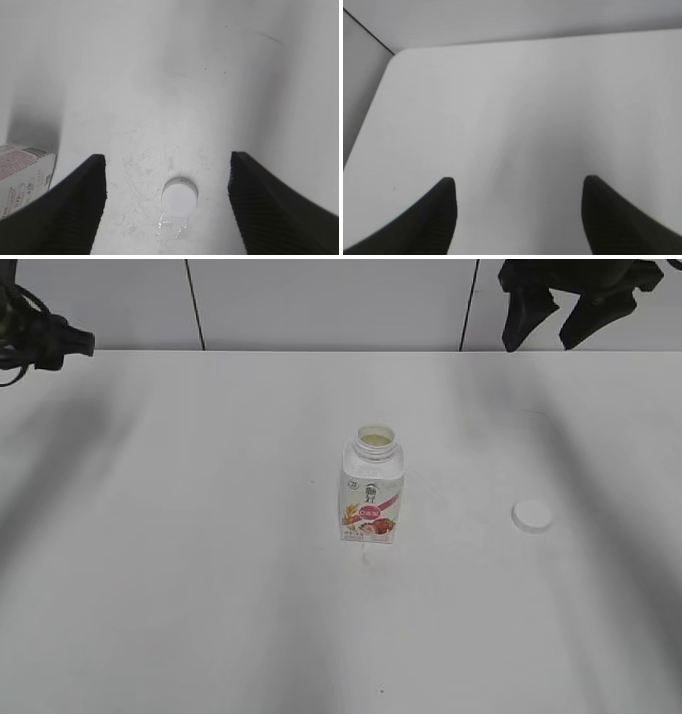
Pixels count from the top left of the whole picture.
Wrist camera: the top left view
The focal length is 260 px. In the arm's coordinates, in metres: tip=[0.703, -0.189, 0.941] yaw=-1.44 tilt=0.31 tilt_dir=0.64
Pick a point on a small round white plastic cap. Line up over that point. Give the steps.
Small round white plastic cap: pixel (179, 197)
Going straight down, the gripper lands at: (188, 118)
Gap right in the image ~ -0.008 m
Gap up in the image ~ -0.085 m
Image right, in the arm's axes = (cos(yaw), sin(yaw)) = (cos(-1.44), sin(-1.44)) = (0.130, -0.991)
Image up, in the arm's axes = (-sin(yaw), cos(yaw)) = (0.991, 0.130)
Move = gap right * image right + gap up * image up = -0.008 * (0.130, -0.991) + (-0.085) * (0.991, 0.130) = (-0.085, -0.003) m
Goal = tip + move = (0.703, -0.189) + (-0.085, -0.003) = (0.618, -0.192) m
Length of the move = sqrt((-0.085)**2 + (-0.003)**2) = 0.085 m
Lined up before the move (within 0.02 m)? 0.085 >= 0.02, so no
